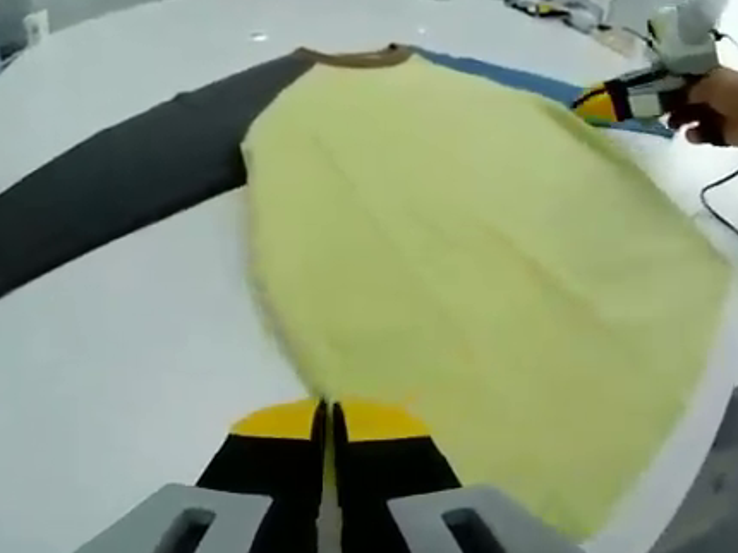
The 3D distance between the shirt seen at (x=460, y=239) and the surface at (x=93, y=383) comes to 18.6 cm.
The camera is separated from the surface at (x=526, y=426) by 12.7 cm.
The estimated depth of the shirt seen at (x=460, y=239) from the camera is 18.6 cm.
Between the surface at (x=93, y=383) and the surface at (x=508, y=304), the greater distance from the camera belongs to the surface at (x=508, y=304).
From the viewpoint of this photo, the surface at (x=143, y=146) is 20.5 cm away.
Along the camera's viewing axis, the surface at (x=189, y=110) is 23.9 cm out.
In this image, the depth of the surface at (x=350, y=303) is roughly 15.4 cm.
